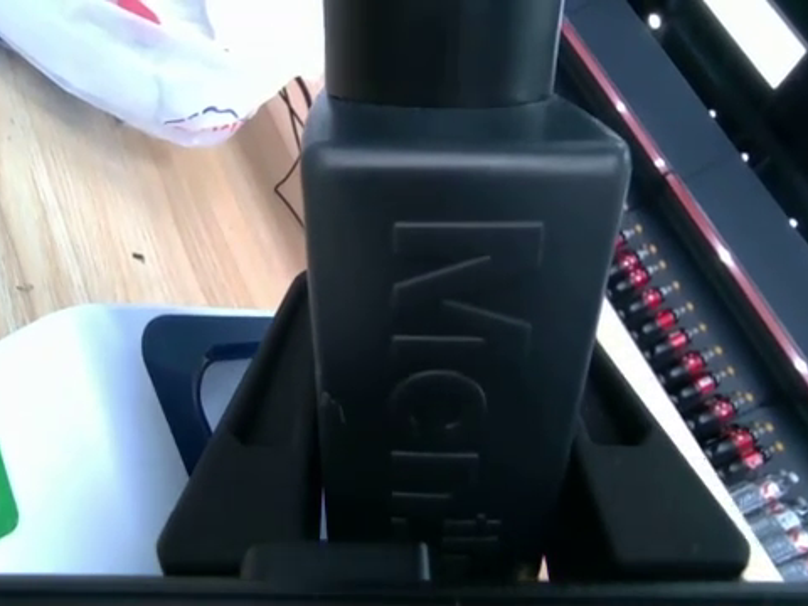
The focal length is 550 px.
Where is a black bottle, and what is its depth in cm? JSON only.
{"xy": [467, 174], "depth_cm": 5.3}
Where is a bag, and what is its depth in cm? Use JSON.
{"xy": [177, 64], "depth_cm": 23.2}
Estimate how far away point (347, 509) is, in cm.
7.7
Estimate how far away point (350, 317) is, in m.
0.06
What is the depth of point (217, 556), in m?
0.06
